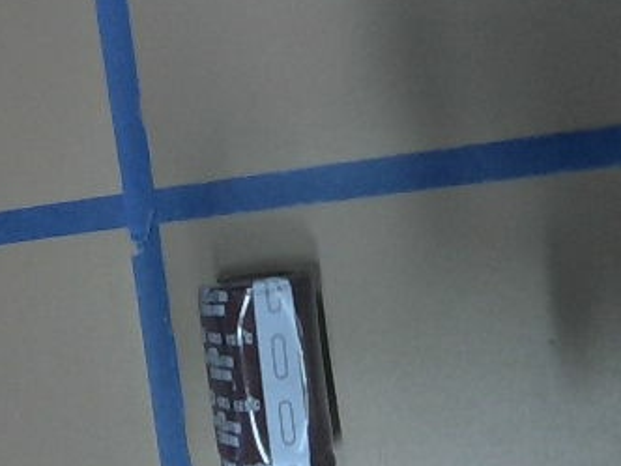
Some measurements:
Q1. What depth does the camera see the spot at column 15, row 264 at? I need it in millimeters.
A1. 254 mm

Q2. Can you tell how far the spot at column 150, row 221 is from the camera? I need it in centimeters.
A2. 24.3 cm

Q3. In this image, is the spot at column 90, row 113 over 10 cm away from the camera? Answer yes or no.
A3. yes

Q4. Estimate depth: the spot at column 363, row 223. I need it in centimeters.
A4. 22.9 cm

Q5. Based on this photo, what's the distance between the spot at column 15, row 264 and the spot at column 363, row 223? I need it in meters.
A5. 0.106 m

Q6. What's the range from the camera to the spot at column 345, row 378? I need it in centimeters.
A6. 23.4 cm

